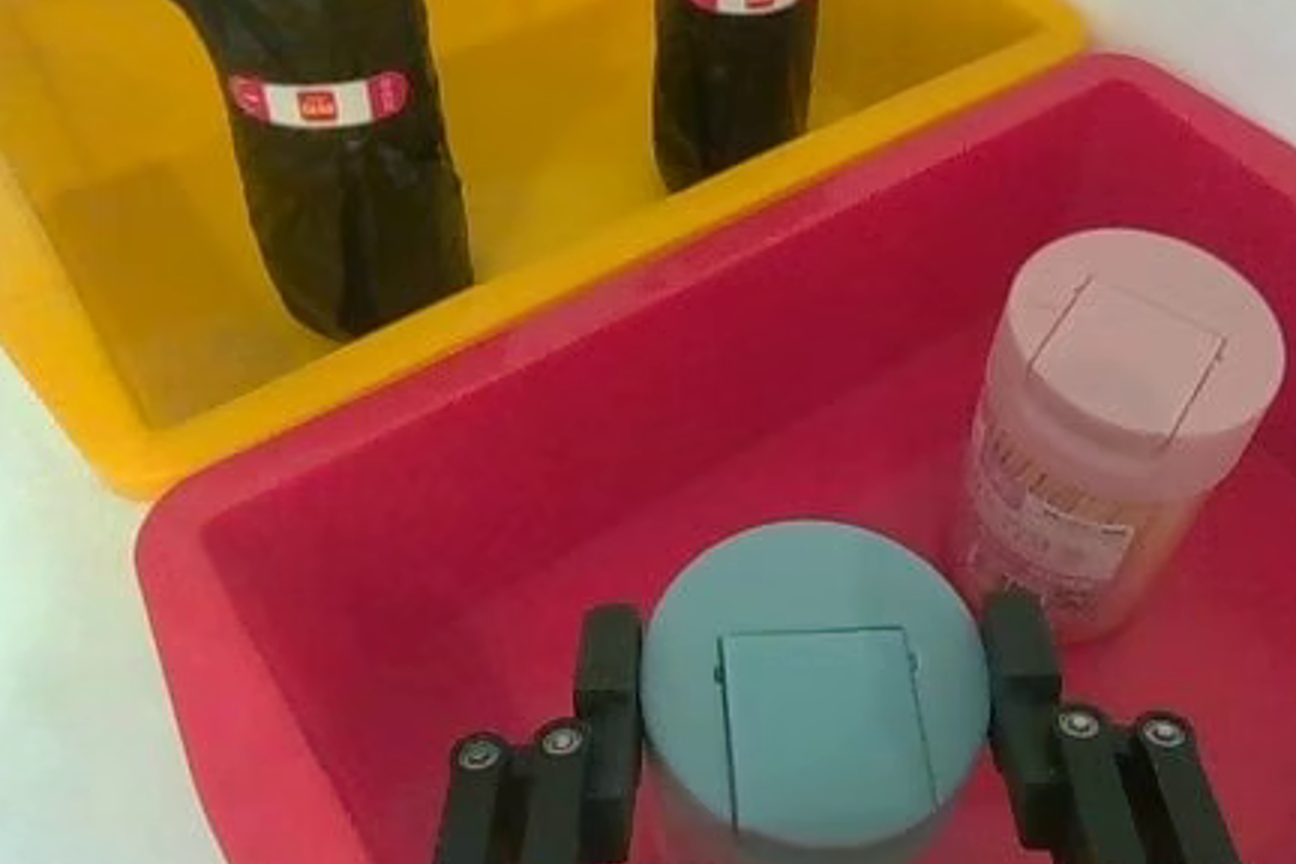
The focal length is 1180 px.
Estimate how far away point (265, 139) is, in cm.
24.5
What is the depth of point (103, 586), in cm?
25.6
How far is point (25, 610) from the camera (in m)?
0.253
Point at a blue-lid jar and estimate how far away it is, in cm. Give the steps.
Position in the image: (814, 697)
Edges: (640, 693), (988, 693)
Size in pixels = 988 - 640 = 348 px
Real size ≈ 4.6 cm
Distance from the camera = focal length × real size / size in pixels = 1180 × 4.6 / 348 = 15.6 cm
